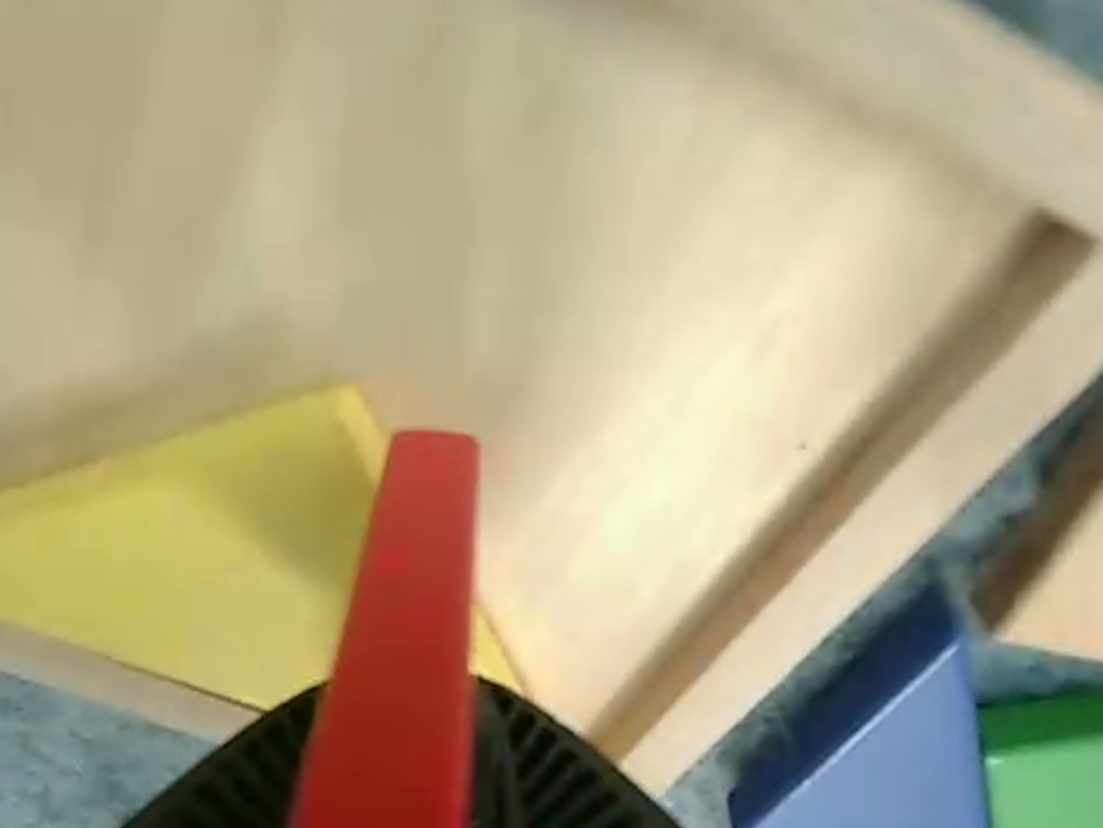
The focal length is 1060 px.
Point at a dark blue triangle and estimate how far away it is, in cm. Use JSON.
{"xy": [868, 793], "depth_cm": 14.4}
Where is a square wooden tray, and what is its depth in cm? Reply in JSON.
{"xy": [734, 229], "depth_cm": 10.5}
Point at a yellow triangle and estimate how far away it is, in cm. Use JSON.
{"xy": [191, 558], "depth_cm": 12.6}
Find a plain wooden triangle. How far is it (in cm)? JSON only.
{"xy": [1094, 577], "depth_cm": 11.9}
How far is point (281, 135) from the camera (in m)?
0.102
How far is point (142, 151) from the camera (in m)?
0.104
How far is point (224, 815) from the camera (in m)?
0.095
